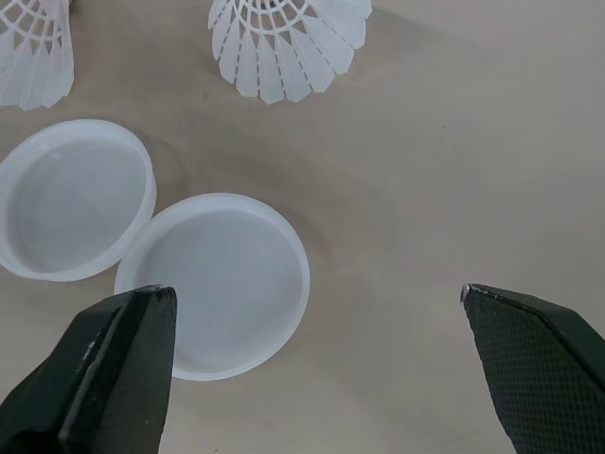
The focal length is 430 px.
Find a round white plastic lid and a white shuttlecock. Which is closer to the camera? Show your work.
Round white plastic lid: at (231, 257), depth ≈ 15.0 cm
White shuttlecock: at (282, 45), depth ≈ 18.9 cm
Comparison: 15.0 < 18.9
Closer to the camera: round white plastic lid
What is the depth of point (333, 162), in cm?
16.9
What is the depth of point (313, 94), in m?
0.182
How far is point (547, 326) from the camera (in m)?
0.072
